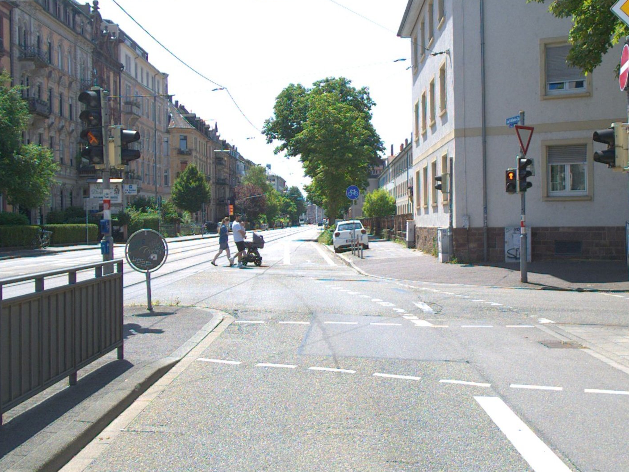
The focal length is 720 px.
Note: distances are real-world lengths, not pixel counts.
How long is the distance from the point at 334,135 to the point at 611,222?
31.7 metres

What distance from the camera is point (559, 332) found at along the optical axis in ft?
33.8

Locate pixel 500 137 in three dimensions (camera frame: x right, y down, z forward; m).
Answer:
(5.89, -2.96, 22.62)

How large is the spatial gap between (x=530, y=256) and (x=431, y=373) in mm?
15419

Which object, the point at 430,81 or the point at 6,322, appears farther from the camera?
the point at 430,81

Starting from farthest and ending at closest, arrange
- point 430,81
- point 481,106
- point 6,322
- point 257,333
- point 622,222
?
point 430,81 > point 481,106 > point 622,222 > point 257,333 > point 6,322

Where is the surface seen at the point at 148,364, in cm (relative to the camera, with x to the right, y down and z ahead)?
(-168, 124, 742)

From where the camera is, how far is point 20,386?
5147 millimetres

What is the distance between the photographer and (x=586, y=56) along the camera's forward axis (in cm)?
1608

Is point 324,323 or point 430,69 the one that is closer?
point 324,323

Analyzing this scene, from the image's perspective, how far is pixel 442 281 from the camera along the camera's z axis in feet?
62.9

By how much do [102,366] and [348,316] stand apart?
16.9 feet

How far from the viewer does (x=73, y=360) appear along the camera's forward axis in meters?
6.22

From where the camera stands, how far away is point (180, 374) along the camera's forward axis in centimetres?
741

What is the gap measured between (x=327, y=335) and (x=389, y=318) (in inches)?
90.0

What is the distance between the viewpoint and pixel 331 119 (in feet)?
170

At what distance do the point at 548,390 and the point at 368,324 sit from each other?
14.1 ft

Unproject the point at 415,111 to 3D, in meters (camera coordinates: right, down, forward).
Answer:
(4.77, -5.60, 33.79)

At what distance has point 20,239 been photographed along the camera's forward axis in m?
39.9

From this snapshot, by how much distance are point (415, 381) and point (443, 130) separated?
1926 cm

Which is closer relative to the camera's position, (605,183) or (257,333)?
(257,333)

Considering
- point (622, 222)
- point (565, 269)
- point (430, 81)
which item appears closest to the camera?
point (565, 269)

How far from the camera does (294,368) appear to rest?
302 inches
